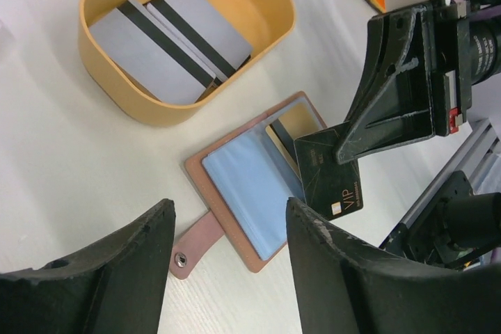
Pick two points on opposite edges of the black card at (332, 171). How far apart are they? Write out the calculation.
True span ≈ 5.2 cm
Endpoints: (301, 178), (358, 166)
Span in pixels = √((358 − 301)² + (178 − 166)²) = 58 px
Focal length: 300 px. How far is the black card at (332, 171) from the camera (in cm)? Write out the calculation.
Distance from the camera = focal length × true span / span in pixels = 300 × 5.2 / 58 = 26.9 cm
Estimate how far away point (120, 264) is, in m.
0.075
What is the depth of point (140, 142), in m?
0.218
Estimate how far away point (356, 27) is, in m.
0.405
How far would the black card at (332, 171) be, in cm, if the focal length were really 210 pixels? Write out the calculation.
Distance from the camera = focal length × true span / span in pixels = 210 × 5.2 / 58 = 18.8 cm
